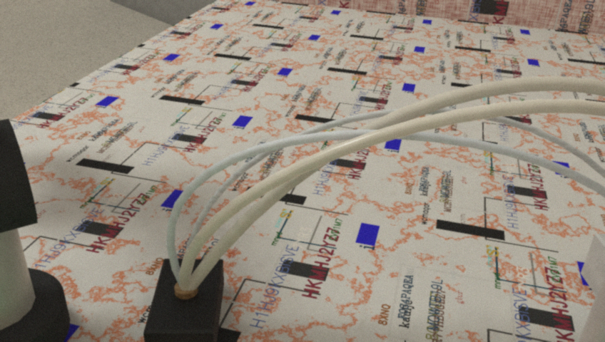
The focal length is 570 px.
Point (593, 229) appears at a camera distance of 61.6 cm.
In the real scene, point (593, 229) and point (433, 111) are separated by 32.5 cm, point to point.
Of point (433, 111) and point (214, 288), the more distant from the viewpoint is point (214, 288).
